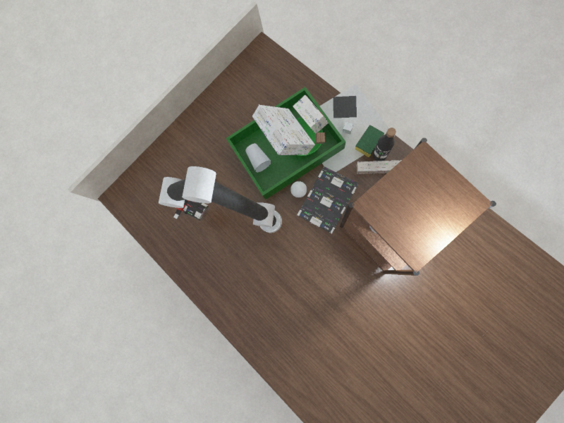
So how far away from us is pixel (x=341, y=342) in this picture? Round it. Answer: approximately 4 ft
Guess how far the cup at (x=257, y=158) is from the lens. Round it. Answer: approximately 4 ft
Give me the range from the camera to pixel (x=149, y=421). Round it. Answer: approximately 6 ft
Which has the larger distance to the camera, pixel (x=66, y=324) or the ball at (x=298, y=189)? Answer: pixel (x=66, y=324)
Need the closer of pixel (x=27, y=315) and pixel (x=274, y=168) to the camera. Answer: pixel (x=274, y=168)
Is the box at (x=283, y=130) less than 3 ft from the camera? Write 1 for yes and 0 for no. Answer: 0
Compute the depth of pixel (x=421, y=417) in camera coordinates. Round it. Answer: approximately 4 ft
